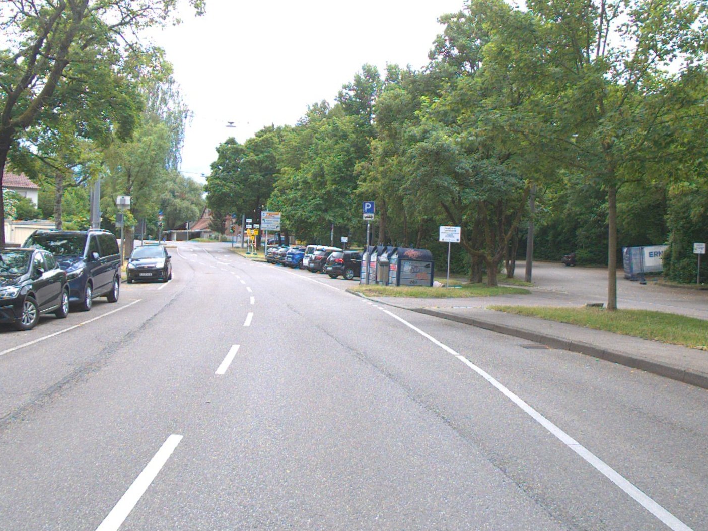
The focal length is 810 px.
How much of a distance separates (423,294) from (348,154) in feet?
94.0

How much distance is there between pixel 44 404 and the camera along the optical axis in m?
8.08

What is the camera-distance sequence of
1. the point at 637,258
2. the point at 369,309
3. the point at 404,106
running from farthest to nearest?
the point at 637,258 → the point at 404,106 → the point at 369,309

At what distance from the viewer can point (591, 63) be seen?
58.9ft

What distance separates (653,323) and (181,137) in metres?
50.8

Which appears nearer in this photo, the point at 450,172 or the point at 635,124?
the point at 635,124

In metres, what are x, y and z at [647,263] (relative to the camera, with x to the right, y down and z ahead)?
(16.85, -0.12, 46.64)

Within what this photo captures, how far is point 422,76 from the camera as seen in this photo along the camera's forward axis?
33.1 meters

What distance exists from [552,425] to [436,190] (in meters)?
20.8

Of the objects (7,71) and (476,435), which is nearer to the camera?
(476,435)

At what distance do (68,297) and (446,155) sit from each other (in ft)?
47.3

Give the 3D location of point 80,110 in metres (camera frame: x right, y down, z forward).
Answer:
(-6.86, -3.71, 20.24)

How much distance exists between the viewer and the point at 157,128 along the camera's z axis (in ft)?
199

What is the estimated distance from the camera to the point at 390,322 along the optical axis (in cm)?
1714

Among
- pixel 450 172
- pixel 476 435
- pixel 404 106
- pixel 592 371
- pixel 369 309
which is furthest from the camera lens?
pixel 404 106

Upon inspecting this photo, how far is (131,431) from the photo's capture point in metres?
6.87

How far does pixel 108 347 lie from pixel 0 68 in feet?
42.4

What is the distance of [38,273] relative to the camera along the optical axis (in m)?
15.6

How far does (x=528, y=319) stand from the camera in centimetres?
1672

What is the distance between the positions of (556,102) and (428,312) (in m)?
5.51

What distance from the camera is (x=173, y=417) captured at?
7453mm

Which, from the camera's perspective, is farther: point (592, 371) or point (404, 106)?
point (404, 106)

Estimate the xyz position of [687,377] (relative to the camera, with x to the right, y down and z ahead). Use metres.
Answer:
(4.04, 1.29, 9.87)
